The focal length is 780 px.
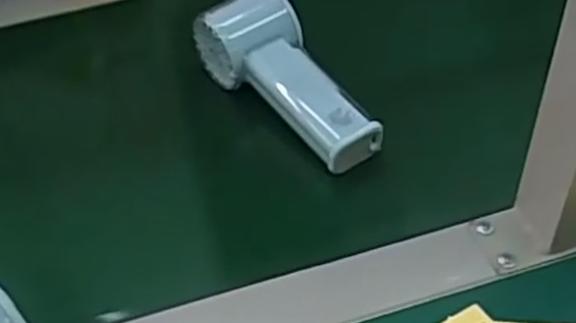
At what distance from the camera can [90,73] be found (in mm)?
709

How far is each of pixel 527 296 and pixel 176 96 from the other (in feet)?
1.338

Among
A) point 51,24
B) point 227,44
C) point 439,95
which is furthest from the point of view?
point 51,24

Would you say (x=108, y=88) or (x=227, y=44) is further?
(x=108, y=88)

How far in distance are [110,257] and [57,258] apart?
0.051m

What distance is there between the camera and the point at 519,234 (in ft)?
1.480

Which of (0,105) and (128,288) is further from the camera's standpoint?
(128,288)

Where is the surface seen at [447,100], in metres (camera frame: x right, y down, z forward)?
(0.119, -0.045, 0.588)

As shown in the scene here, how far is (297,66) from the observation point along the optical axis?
1.682 ft

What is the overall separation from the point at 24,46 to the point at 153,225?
0.688ft

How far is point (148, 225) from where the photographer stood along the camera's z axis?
2.521 feet

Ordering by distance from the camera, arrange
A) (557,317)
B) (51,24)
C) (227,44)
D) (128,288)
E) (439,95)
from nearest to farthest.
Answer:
(557,317) → (227,44) → (439,95) → (51,24) → (128,288)

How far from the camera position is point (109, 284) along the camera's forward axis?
30.44 inches

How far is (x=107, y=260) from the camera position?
0.770 metres

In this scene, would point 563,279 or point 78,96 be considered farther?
point 78,96

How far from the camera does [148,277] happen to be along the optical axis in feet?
2.550

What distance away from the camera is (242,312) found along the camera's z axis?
0.431m

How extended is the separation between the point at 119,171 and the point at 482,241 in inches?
16.09

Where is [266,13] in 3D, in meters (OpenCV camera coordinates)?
(-0.014, -0.101, 0.534)

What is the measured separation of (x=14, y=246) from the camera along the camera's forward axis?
74.6 centimetres

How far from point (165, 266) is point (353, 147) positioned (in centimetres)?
35.2

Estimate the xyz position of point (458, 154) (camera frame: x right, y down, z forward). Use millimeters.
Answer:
(125, -5, 581)

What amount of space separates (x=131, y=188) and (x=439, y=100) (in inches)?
12.67
